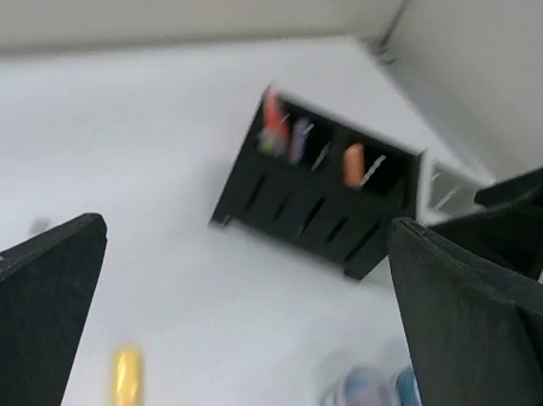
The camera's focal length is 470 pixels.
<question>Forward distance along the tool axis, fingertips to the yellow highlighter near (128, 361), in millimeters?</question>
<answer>Around 46 millimeters forward.</answer>
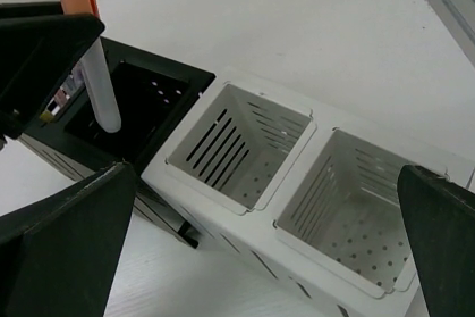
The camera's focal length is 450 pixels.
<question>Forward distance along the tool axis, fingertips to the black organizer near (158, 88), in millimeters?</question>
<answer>Around 176 millimeters forward.</answer>
